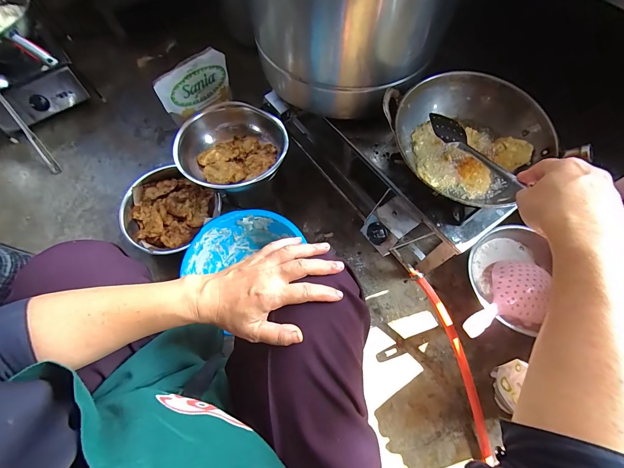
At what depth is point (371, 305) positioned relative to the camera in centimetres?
74.0

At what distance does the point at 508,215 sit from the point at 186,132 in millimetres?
754

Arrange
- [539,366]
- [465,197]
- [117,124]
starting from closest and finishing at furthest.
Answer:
[539,366] < [465,197] < [117,124]

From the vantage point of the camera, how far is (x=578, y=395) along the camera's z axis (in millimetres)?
186

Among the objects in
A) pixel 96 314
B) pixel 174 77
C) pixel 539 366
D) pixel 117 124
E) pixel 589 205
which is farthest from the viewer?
pixel 117 124

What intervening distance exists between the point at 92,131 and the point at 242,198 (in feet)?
1.889

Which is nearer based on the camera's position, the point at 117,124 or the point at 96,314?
the point at 96,314

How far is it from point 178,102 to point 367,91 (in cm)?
46.6

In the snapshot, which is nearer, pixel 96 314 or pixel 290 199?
pixel 96 314

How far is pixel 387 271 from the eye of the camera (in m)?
0.771

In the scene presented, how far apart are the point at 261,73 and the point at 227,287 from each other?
1022 millimetres

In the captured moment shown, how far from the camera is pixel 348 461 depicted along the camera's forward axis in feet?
1.022

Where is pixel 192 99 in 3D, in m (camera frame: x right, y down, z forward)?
(-0.307, -0.346, 0.766)

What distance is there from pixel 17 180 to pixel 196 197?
0.598 m

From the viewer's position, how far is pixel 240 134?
0.802 metres

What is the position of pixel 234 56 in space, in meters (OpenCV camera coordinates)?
(-0.282, -0.646, 1.085)

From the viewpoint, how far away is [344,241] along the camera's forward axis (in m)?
0.811

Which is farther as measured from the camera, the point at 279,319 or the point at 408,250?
the point at 408,250

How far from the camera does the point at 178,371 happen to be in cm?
40.1

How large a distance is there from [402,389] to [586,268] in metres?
0.558

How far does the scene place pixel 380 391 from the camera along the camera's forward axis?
66.7 cm

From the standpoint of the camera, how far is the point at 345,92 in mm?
616

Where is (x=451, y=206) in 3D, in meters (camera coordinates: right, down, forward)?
(0.290, -0.058, 0.617)
